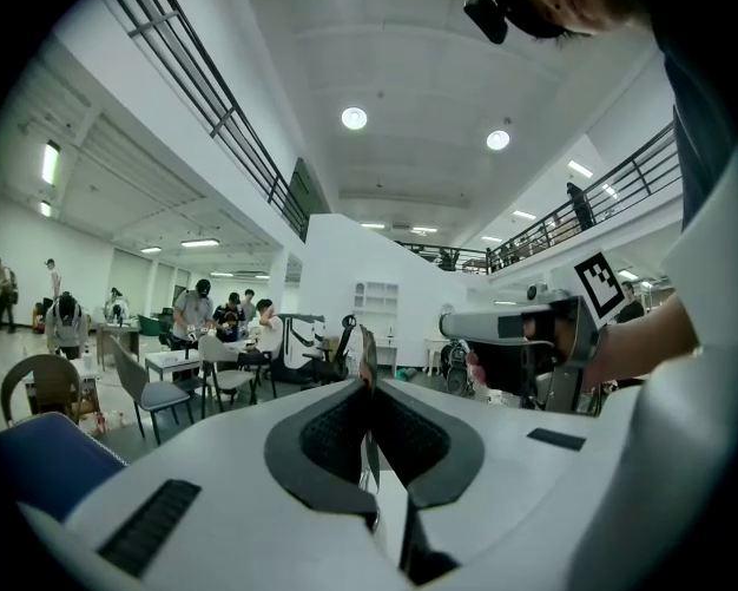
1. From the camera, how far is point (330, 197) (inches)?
255 inches
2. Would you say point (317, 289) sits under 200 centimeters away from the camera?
no
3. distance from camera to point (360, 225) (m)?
4.72 meters
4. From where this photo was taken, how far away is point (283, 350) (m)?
2.82 meters
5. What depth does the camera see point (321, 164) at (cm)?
487 centimeters
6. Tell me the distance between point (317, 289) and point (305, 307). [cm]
53 centimeters
